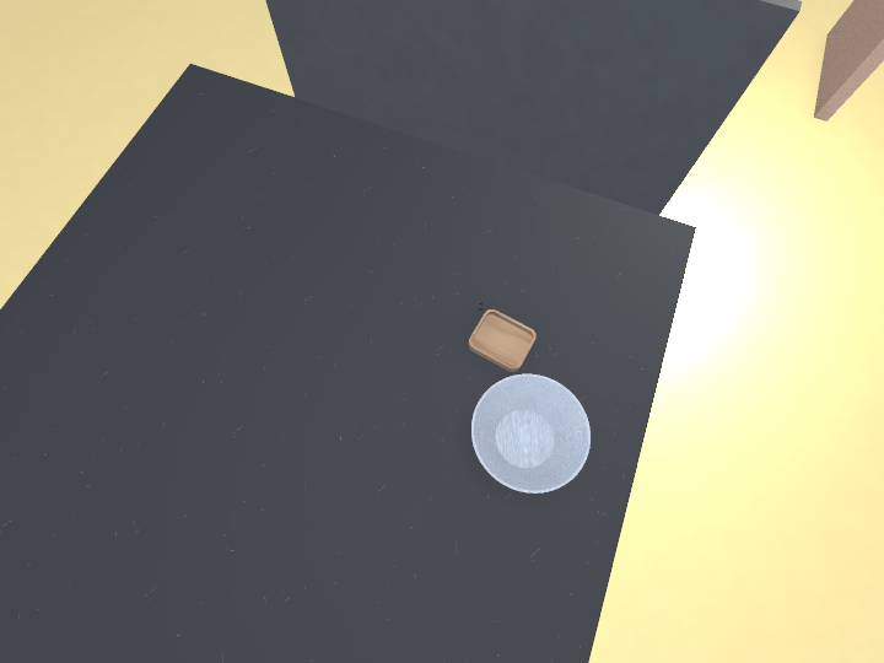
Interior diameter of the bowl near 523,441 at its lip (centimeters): 12.9
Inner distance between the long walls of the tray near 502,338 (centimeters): 5.4
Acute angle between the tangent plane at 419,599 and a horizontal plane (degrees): 0
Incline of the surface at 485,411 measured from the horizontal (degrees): 56
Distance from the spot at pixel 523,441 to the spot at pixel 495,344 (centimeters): 12.8
